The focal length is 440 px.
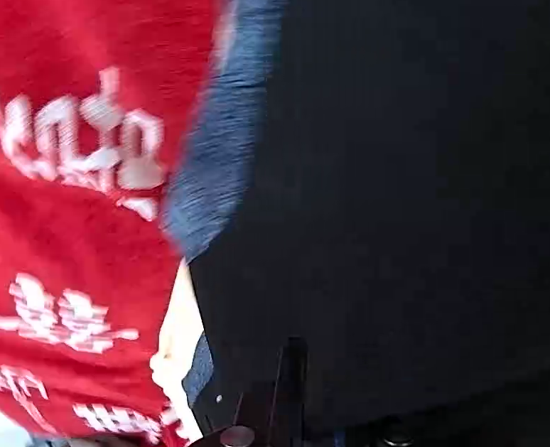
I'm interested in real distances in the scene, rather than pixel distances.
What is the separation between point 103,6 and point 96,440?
5.036 ft

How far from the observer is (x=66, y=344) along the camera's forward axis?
0.56 meters

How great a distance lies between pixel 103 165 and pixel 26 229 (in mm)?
170

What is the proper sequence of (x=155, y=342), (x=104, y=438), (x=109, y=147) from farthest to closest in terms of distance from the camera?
(x=104, y=438), (x=155, y=342), (x=109, y=147)

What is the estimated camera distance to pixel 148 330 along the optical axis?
553 mm

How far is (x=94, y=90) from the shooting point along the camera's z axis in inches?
8.91

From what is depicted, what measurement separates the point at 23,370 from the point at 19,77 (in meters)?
0.64

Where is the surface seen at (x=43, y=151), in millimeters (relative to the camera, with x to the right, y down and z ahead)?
(-149, -47, 249)

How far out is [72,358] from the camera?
60.9 centimetres

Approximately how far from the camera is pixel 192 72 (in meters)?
0.24

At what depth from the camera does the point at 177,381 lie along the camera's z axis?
63.7 centimetres

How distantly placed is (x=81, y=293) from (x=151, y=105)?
11.51 inches

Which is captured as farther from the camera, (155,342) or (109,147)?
(155,342)

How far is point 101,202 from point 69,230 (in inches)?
2.11

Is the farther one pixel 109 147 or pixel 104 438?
pixel 104 438

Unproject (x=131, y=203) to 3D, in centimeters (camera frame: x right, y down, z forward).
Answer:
(-10.3, -1.5, 30.1)

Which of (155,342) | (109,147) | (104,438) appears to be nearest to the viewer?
(109,147)

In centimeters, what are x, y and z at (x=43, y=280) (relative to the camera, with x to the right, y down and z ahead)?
(-25.7, 6.0, 43.1)

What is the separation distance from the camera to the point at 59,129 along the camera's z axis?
0.783 ft

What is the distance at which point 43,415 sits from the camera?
1017 mm

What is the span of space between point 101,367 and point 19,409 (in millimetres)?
585

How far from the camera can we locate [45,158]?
10.15 inches
